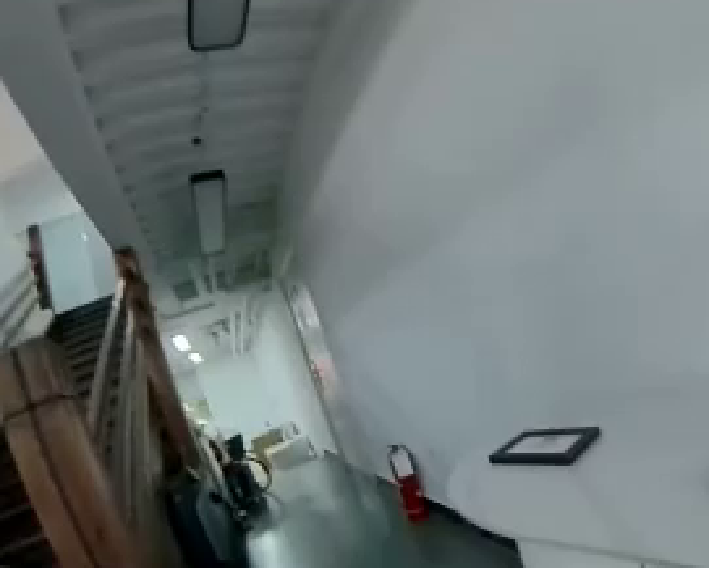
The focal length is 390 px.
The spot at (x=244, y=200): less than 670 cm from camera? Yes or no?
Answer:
yes
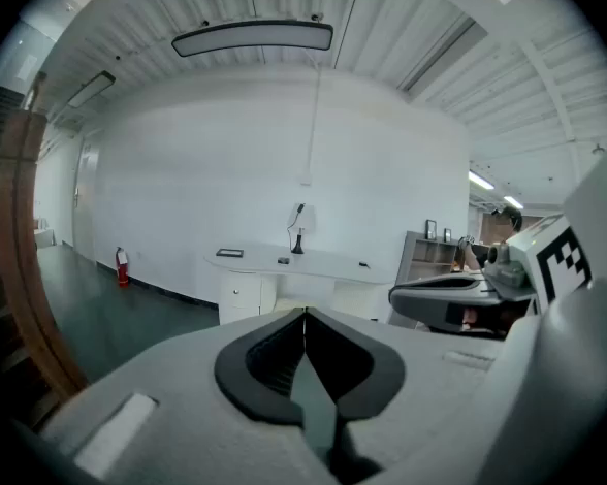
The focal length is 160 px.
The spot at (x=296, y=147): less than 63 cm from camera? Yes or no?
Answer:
no
